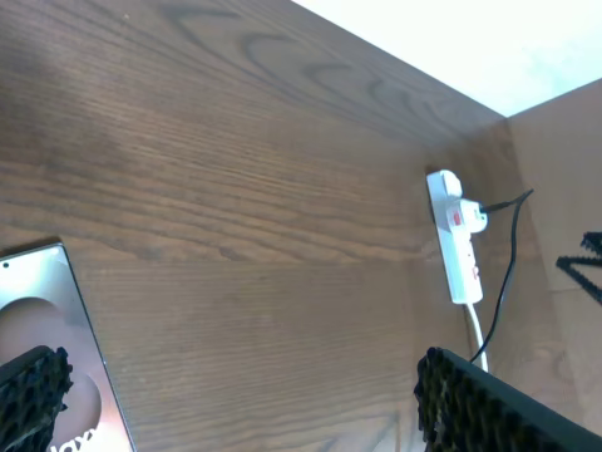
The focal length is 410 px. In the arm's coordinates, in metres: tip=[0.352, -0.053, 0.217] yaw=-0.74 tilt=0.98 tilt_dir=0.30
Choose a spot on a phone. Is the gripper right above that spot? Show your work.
Phone: pixel (10, 296)
Where the gripper would land: (34, 367)
Offset right in the image ≈ -0.022 m
Offset up in the image ≈ 0.042 m
Image right, in the arm's axes = (cos(yaw), sin(yaw)) = (cos(-0.74), sin(-0.74)) = (0.738, -0.674)
Image up, in the arm's axes = (-sin(yaw), cos(yaw)) = (0.674, 0.738)
Move = offset right × image right + offset up × image up = -0.022 × (0.738, -0.674) + 0.042 × (0.674, 0.738) = (0.012, 0.046) m
New position = tip + move = (0.352, -0.053) + (0.012, 0.046) = (0.364, -0.007) m
Length of the move = √(0.012² + 0.046²) = 0.048 m
Lined up (within 0.02 m)? 0.048 ≥ 0.02, so no
